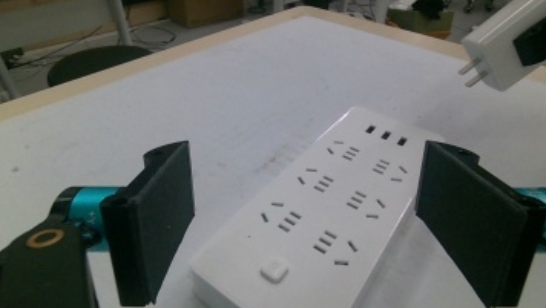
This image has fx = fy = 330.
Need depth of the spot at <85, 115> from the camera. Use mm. Roughly 350 mm
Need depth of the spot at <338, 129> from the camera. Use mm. Roughly 284 mm
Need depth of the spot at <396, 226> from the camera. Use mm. Roughly 206 mm
